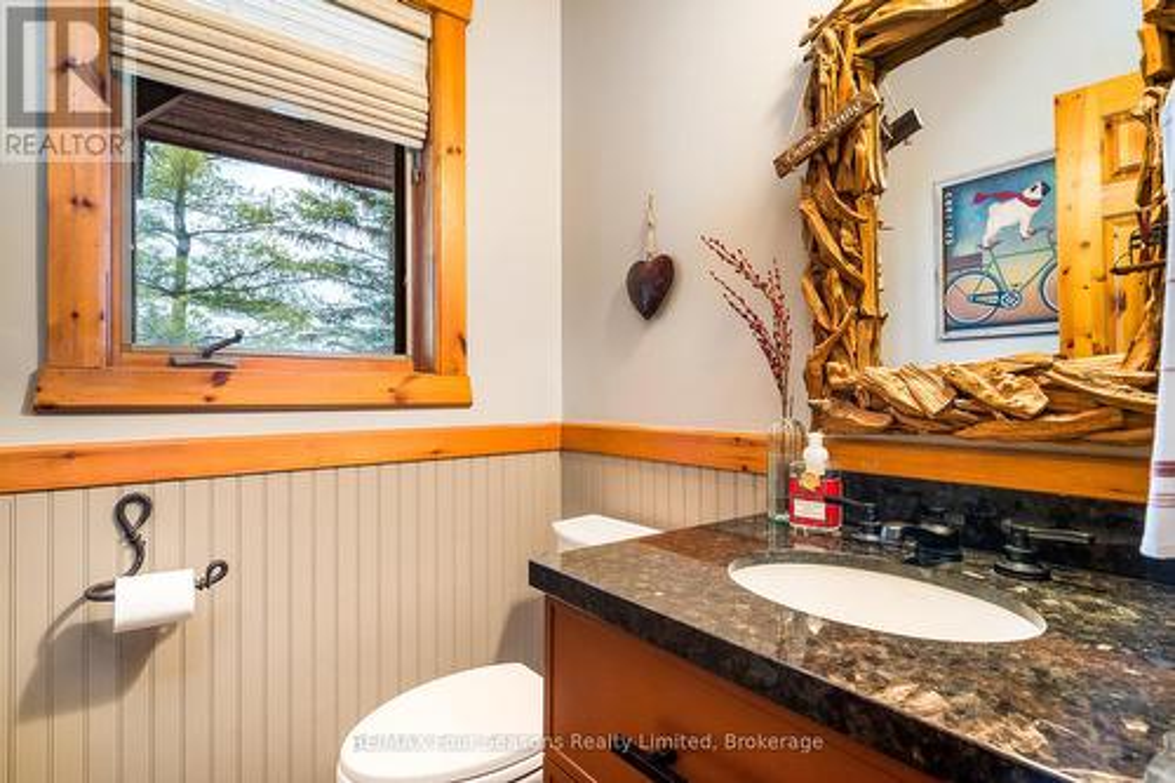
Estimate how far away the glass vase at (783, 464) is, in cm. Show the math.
Endpoints: (793, 417), (771, 520)
True size ~ 20.0 cm
Size in the image = sqrt((793 - 771)**2 + (520 - 417)**2) = 105 px
Focal length ~ 590 px
Distance from the camera = focal length * true size / size in the image = 590 * 20.0 / 105 = 112.4 cm
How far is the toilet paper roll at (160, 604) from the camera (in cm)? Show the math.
Endpoints: (112, 605), (196, 595)
True size ~ 15.6 cm
Size in the image = sqrt((196 - 112)**2 + (605 - 595)**2) = 85 px
Distance from the camera = focal length * true size / size in the image = 590 * 15.6 / 85 = 108.3 cm
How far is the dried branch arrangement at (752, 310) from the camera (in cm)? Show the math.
Endpoints: (701, 237), (791, 417)
True size ~ 41.3 cm
Size in the image = sqrt((791 - 701)**2 + (417 - 237)**2) = 201 px
Distance from the camera = focal length * true size / size in the image = 590 * 41.3 / 201 = 121.2 cm
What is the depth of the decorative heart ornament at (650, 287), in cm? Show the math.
Endpoints: (649, 255), (649, 320)
True size ~ 16.1 cm
Size in the image = 320 - 255 = 65 px
Distance from the camera = focal length * true size / size in the image = 590 * 16.1 / 65 = 146.1 cm
